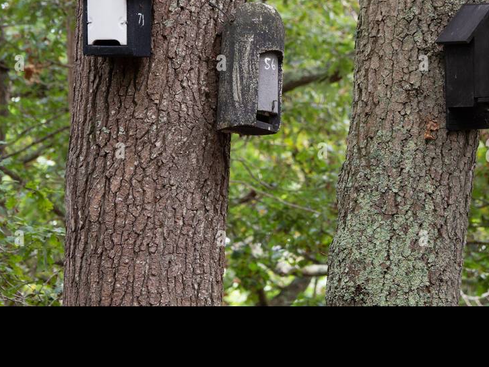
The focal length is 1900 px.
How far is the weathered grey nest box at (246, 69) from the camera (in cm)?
552.7
